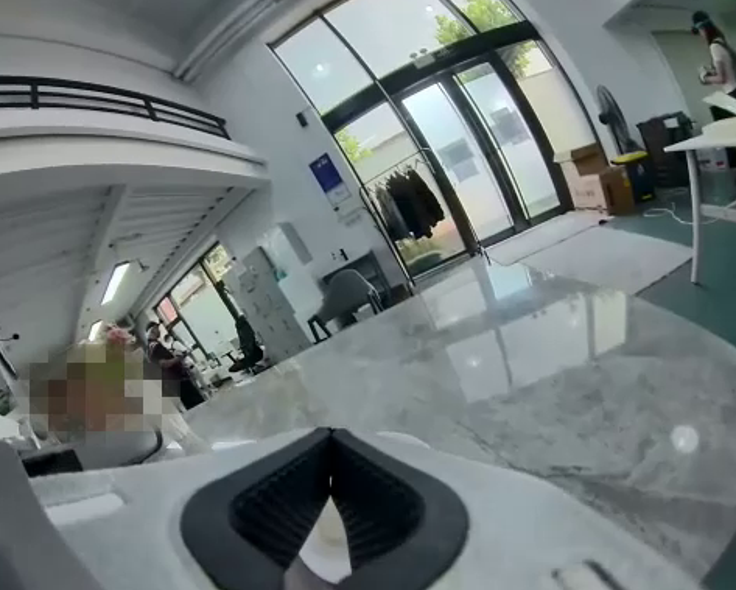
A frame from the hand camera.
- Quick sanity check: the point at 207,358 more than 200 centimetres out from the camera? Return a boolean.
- true
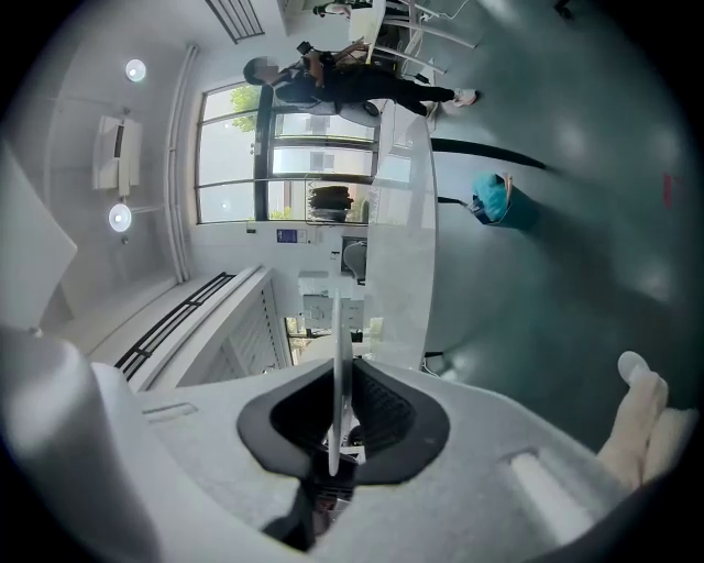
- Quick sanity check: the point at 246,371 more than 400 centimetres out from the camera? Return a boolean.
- false
